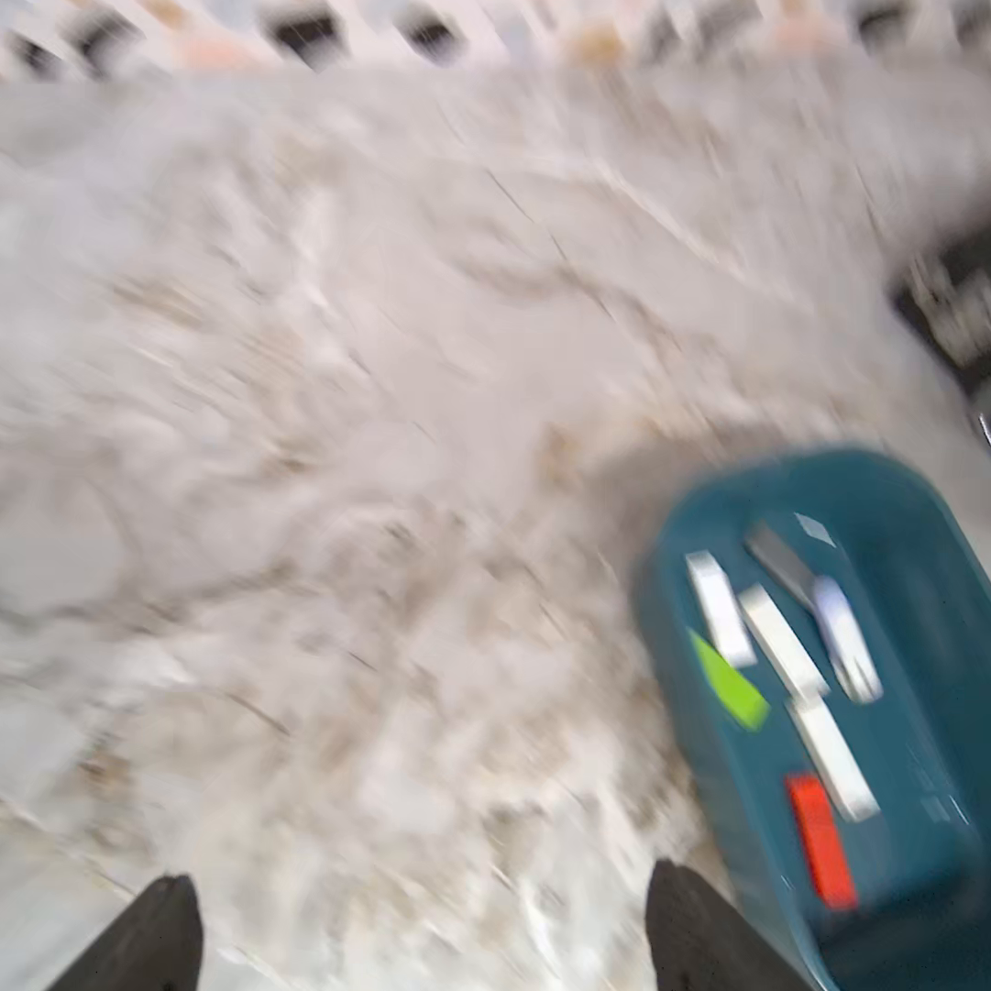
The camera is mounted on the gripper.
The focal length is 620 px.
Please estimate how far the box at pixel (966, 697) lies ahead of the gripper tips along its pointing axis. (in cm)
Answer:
18.3 centimeters from the fingertips.
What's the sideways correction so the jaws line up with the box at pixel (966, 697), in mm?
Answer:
Roughly 272 millimeters to the right.
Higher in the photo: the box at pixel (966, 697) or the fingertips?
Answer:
In the photo, the box at pixel (966, 697) appears higher than the fingertips.
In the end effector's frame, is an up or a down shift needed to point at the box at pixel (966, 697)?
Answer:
The gripper should go down.
